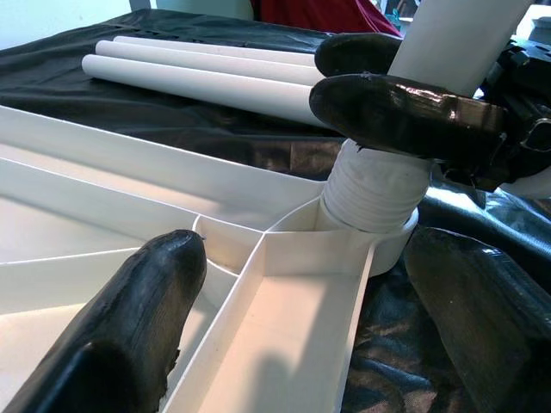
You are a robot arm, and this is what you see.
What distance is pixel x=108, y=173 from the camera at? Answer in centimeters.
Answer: Around 26.2 cm.
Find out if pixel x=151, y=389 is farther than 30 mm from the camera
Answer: Yes.
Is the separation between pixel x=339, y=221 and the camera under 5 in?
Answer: No.
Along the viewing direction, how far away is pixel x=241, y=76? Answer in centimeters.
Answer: Around 32.3 cm.
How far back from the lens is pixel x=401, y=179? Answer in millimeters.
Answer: Around 156 mm.
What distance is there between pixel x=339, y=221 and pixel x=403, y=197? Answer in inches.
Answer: Around 1.4 in.
